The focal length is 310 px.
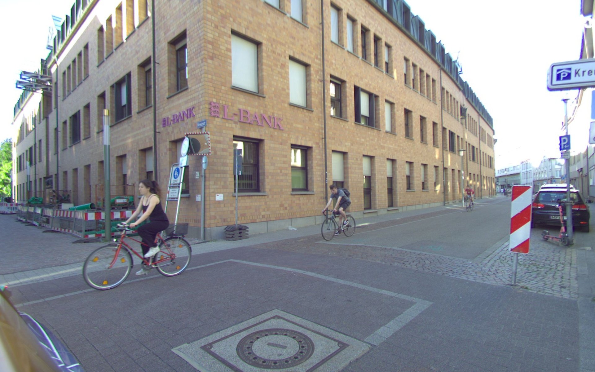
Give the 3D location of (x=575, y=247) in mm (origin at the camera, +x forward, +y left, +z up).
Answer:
(7925, -7253, -1560)

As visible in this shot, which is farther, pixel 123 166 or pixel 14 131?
pixel 14 131

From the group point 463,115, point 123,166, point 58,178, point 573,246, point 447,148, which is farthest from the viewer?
point 463,115

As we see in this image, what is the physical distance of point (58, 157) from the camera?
81.6 ft

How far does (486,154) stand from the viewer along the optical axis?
172 feet

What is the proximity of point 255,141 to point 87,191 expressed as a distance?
14549 mm

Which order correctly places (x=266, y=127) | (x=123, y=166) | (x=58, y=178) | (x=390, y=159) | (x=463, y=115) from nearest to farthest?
(x=266, y=127), (x=123, y=166), (x=390, y=159), (x=58, y=178), (x=463, y=115)

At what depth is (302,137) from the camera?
45.0 ft

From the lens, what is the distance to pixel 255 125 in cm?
1173

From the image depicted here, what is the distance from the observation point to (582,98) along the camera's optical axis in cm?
3748

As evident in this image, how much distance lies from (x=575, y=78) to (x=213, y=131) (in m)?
8.96

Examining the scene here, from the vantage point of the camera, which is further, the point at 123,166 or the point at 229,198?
the point at 123,166

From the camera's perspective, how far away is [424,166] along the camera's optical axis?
2545 cm

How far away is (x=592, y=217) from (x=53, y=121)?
34938 mm

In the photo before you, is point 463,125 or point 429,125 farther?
point 463,125

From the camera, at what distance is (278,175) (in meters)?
12.6

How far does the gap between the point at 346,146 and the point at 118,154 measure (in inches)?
461

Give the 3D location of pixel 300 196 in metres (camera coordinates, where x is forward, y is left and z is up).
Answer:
(13.48, -0.32, -0.47)

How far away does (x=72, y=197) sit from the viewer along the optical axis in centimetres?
2208

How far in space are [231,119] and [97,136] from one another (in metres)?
11.7

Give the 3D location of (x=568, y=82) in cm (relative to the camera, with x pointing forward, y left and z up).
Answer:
(430, -383, 139)

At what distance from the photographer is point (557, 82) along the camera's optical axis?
436 centimetres

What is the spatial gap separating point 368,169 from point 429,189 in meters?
9.57
